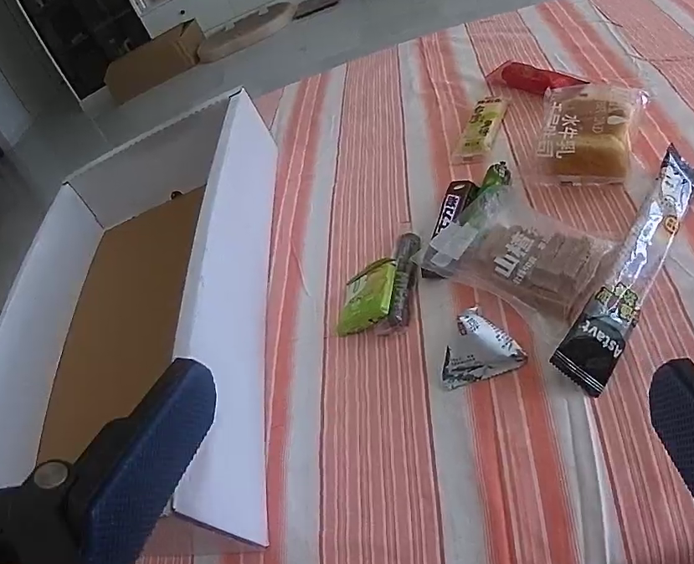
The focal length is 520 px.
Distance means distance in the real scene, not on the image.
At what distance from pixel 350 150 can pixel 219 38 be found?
2528mm

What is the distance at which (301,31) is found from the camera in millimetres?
2361

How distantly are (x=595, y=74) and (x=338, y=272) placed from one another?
0.351 meters

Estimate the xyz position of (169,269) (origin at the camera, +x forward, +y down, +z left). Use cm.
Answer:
(56.0, -0.9, 20.1)

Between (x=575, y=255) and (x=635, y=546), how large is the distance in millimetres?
204

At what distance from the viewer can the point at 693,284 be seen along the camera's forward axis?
30.0cm

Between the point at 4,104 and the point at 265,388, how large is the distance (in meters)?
4.549

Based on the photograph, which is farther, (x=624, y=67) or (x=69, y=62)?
(x=69, y=62)

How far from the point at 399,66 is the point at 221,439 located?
1.760 ft

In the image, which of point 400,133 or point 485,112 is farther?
point 400,133

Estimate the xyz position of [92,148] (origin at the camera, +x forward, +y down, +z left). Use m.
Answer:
(2.605, -0.695, 1.468)

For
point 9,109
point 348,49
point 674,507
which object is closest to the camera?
point 674,507

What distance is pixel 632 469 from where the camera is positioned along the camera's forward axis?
253 millimetres

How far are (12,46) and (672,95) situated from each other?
15.641ft

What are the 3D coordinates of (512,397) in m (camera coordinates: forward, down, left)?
(0.318, 0.077, -0.105)

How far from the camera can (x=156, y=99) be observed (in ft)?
8.618

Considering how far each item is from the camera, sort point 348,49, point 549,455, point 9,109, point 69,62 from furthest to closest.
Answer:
point 9,109, point 69,62, point 348,49, point 549,455

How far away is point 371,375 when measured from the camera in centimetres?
37.7

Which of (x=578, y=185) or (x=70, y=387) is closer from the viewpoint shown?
(x=578, y=185)

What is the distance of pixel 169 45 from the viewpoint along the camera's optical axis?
2553 mm

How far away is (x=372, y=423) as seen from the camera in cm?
35.2

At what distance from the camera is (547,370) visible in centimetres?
31.8

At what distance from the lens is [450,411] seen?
331 millimetres
